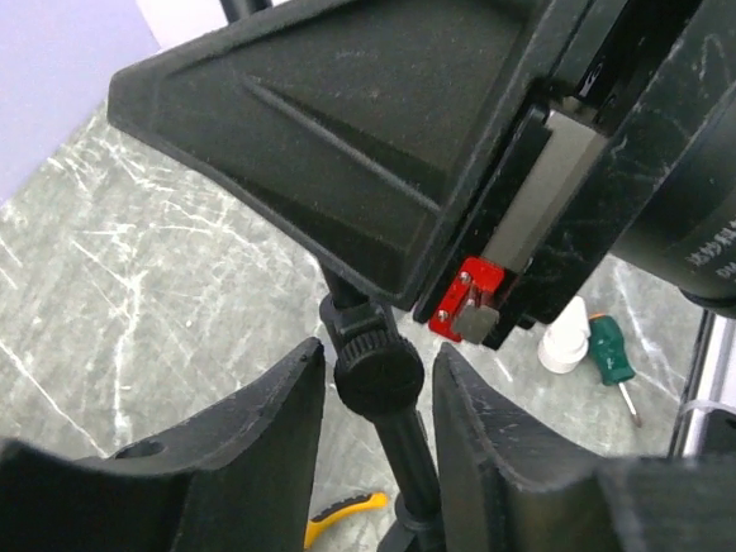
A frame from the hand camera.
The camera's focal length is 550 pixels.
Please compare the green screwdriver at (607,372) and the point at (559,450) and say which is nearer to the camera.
The point at (559,450).
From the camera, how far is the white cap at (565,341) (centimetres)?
44.0 cm.
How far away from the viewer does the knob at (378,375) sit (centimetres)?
14.1 cm.
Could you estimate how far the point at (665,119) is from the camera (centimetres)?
7.7 cm.
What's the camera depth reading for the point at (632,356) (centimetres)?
47.2 cm.
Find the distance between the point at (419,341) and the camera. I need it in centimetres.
49.5 cm.
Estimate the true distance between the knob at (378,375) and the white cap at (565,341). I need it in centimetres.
34.1 cm.
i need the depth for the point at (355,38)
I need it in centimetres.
10.3 cm.
